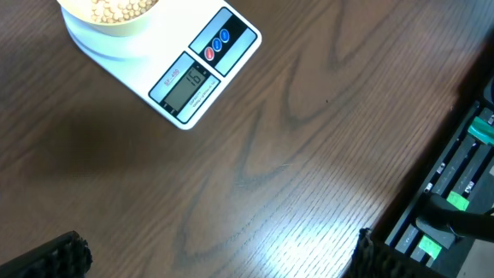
How far is the white scale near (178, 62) in front of your fingers, counting only the gripper's forward direction?
A. 0.500 metres B. 0.072 metres C. 0.262 metres D. 0.138 metres
C
What's the straight-line gap from fingertip to the green tape strip near (428, 245)?
A. 0.234 metres B. 0.339 metres
B
In the gripper frame, how far must I translate up or down so I'm aligned with the white scale?
A. up by 0.026 metres B. down by 0.026 metres
A
How far does the white scale sit to either side of the jaws?
A. right by 0.052 metres B. left by 0.052 metres
B
